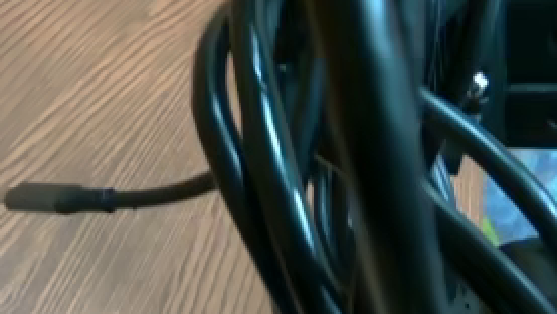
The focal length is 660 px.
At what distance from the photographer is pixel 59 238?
1.532 ft

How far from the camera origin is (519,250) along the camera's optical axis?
425mm

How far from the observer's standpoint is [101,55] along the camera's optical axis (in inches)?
25.22

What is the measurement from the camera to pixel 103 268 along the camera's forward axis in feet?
1.52

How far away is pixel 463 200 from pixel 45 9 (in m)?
0.48

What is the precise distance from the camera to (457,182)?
74.9 centimetres

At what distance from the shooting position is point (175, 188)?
1.796 ft

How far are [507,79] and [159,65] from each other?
49.6 cm

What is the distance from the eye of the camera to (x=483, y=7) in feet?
0.61

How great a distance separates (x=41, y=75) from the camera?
1.912ft

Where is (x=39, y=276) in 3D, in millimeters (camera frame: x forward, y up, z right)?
(438, -83, -167)

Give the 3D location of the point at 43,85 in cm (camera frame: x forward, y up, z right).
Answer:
(57.5, 6.3, -20.9)

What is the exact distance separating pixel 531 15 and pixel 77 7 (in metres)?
0.56

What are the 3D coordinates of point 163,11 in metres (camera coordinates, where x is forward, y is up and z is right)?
(0.743, 0.161, -0.129)

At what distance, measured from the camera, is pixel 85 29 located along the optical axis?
659mm

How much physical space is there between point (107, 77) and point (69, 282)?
24.0 cm
